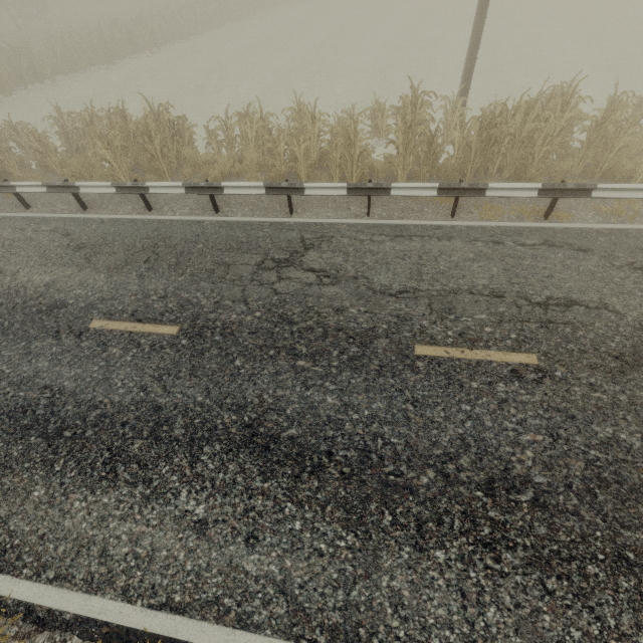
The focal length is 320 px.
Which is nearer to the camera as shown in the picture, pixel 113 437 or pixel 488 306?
pixel 113 437

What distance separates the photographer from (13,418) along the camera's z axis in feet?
16.1

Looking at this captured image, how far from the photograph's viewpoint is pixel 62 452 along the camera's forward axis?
453 centimetres

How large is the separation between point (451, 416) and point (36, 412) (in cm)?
617

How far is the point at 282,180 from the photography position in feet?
31.0

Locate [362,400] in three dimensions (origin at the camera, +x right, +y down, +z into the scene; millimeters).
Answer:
(584, 1132, 4613)

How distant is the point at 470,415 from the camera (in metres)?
4.35

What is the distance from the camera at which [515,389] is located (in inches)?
178

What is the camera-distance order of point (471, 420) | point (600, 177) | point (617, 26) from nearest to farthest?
point (471, 420), point (600, 177), point (617, 26)

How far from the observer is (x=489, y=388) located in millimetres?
4566

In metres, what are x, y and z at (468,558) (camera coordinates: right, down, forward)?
(1.58, 2.54, 3.45)

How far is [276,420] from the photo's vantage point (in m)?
4.54

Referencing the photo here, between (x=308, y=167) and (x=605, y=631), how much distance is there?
1040 centimetres

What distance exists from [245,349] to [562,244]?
21.3 feet

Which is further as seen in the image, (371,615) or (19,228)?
(19,228)

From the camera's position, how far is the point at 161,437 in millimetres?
4531

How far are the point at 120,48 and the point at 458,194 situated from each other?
92.0 feet

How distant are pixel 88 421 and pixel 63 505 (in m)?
1.11

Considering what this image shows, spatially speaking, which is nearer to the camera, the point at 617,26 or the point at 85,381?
the point at 85,381

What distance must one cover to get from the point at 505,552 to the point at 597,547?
3.12 feet

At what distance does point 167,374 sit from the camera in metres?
5.16

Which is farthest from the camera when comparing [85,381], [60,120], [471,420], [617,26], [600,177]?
[617,26]
